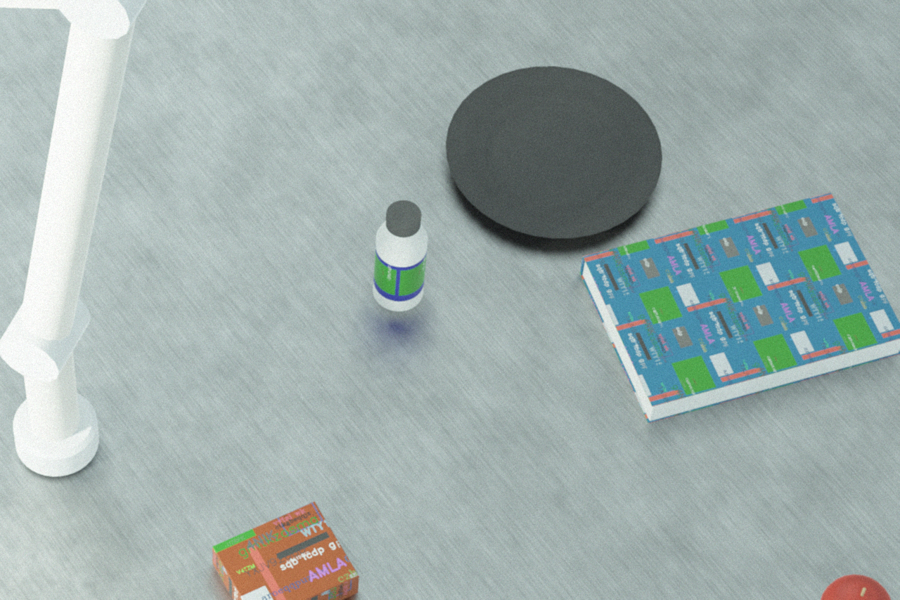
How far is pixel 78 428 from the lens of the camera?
2.244 meters

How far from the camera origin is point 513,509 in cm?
226.5

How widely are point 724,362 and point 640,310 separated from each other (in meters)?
0.086

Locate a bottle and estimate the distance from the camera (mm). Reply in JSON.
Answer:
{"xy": [400, 258], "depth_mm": 2306}

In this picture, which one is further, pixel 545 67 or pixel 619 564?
pixel 545 67

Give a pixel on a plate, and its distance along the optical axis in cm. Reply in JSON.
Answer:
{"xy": [553, 152], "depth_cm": 247.6}

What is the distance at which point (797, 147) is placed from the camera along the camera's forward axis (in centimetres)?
250.1

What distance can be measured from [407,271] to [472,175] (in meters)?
0.162

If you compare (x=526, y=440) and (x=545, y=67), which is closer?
(x=526, y=440)

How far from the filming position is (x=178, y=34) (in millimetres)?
2535

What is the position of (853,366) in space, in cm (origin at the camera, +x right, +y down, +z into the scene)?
(35.2, 5.8, 236.6)

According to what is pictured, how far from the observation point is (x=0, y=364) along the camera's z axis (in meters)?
2.316

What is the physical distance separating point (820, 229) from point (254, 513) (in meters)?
0.572

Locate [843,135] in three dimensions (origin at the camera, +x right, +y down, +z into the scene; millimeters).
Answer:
(364, -153, 2513)

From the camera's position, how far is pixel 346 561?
2194mm

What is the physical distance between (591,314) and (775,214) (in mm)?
193

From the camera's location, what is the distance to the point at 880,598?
7.147 ft

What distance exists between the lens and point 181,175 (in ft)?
8.011
